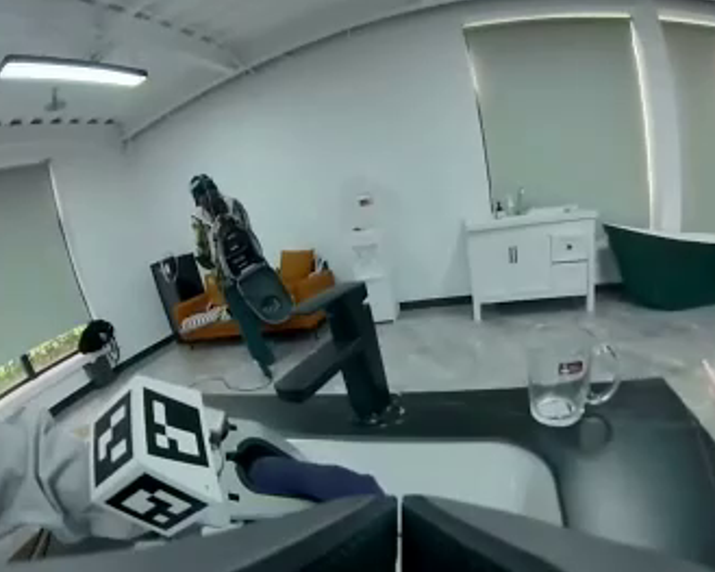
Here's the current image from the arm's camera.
Find a white cabinet and give the pixel.
Answer:
(x=537, y=266)
Which is the more distant of the spot at (x=622, y=244) and the spot at (x=248, y=116)?
Answer:
the spot at (x=248, y=116)
Need depth of the spot at (x=235, y=162) from the camera. (Unit: meters)
Answer:
3.21m
